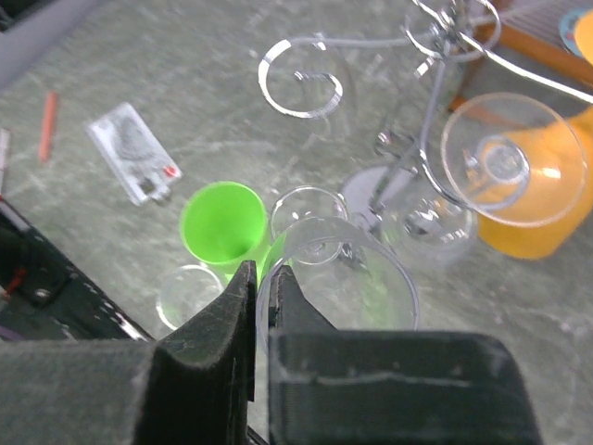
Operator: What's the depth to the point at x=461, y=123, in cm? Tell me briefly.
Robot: The point at x=461, y=123 sits 21.1 centimeters from the camera.
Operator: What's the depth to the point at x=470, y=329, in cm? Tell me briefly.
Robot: The point at x=470, y=329 sits 49.0 centimeters from the camera.
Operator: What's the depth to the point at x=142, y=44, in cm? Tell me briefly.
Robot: The point at x=142, y=44 sits 69.5 centimeters from the camera.
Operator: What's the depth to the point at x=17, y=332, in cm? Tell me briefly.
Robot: The point at x=17, y=332 sits 52.1 centimeters from the camera.
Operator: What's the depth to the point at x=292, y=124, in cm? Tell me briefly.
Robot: The point at x=292, y=124 sits 61.3 centimeters from the camera.
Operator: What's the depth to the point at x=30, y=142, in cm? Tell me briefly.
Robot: The point at x=30, y=142 sits 63.6 centimeters from the camera.
